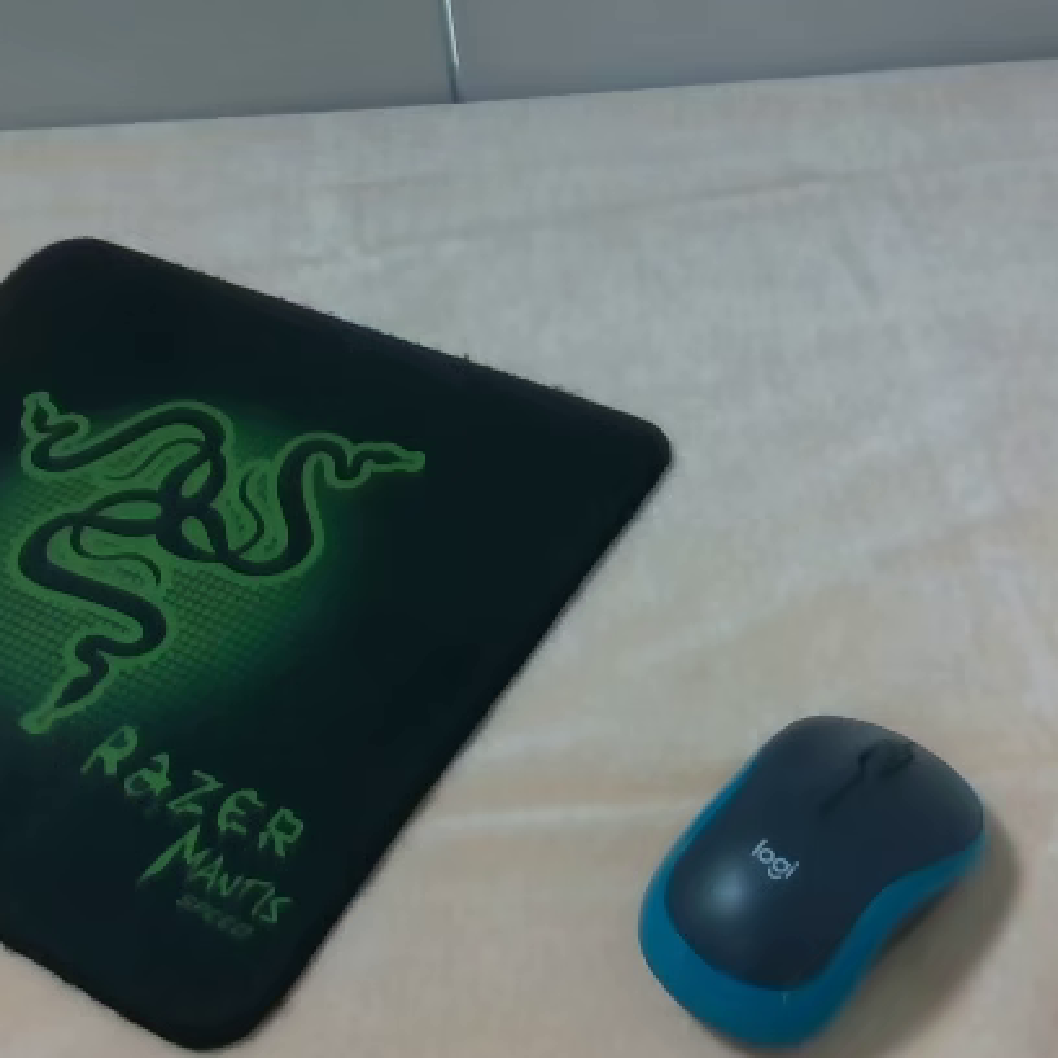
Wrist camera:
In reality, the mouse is 0.052m wide.
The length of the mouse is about 0.090m.
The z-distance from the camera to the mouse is 0.374m.
